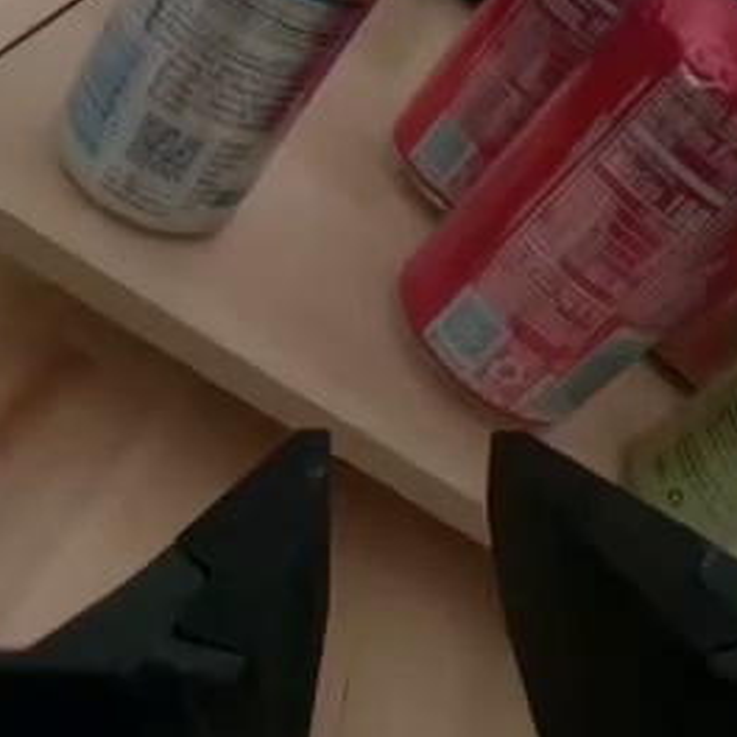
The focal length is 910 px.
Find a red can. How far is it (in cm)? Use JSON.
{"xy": [702, 138], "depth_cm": 19.4}
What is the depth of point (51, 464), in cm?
22.6
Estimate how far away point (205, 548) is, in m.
0.07
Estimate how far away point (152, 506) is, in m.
0.23
